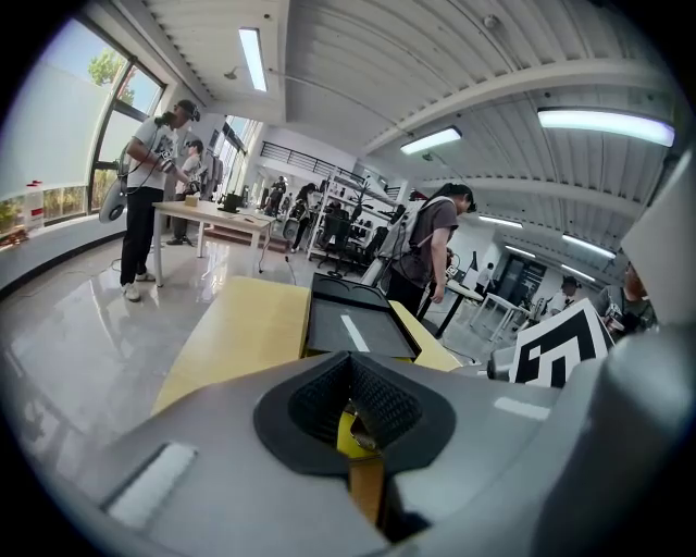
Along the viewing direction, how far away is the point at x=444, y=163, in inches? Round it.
304

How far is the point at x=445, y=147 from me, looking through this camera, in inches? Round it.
256

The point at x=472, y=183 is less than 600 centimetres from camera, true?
no

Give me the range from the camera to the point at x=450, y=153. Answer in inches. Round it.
269

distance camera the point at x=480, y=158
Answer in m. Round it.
6.04

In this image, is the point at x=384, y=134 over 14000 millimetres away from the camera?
no

